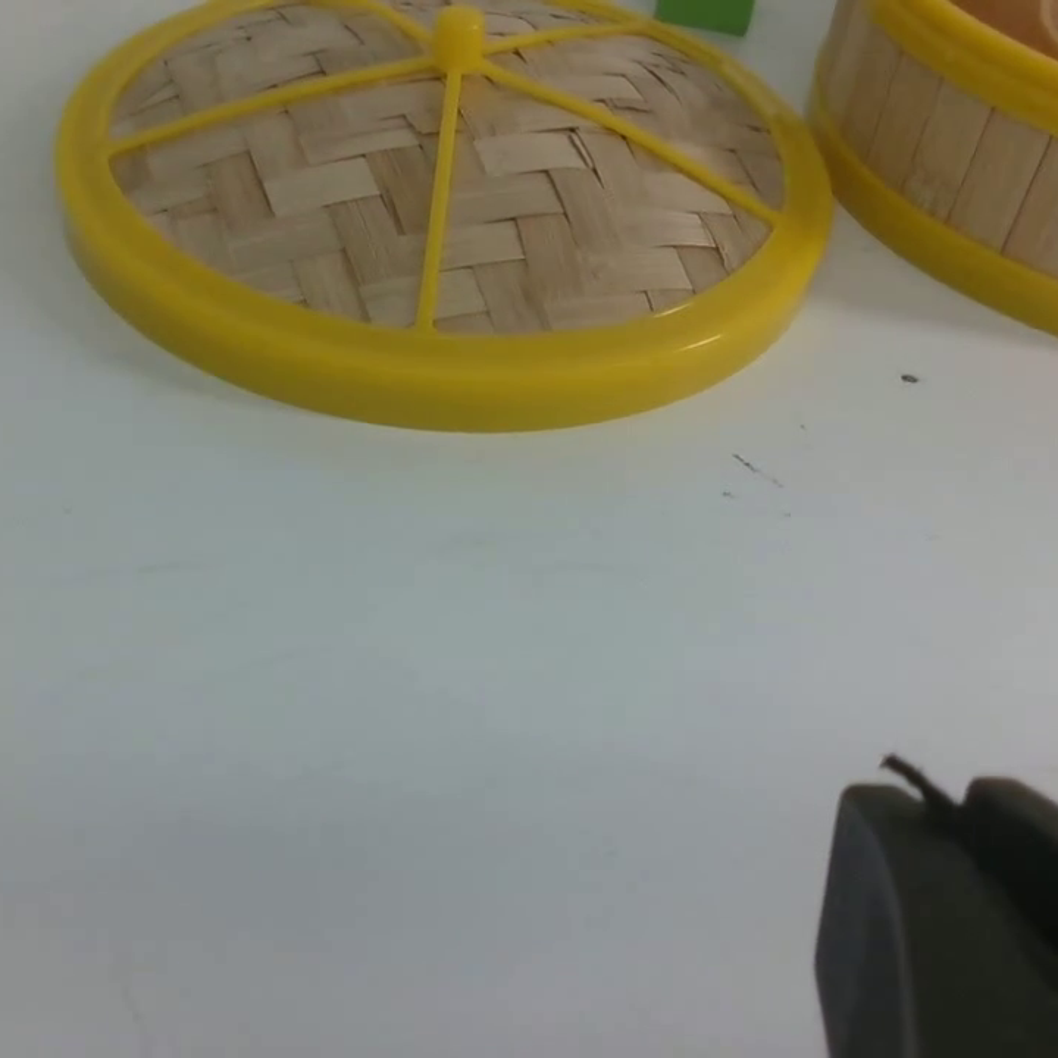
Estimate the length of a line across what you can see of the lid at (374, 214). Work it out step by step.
Actual size ≈ 20.3 cm
Opposite edges: (69, 214), (829, 214)
Apparent size = 829 - 69 = 760 px
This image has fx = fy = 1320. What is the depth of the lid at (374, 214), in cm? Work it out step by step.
Depth = focal length * actual size / apparent size = 1320 * 20.3 / 760 = 35.3 cm
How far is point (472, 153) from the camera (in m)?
0.348
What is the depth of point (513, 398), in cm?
31.1
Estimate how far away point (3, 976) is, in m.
0.209
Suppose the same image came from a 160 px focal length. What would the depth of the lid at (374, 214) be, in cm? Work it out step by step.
Depth = focal length * actual size / apparent size = 160 * 20.3 / 760 = 4.3 cm
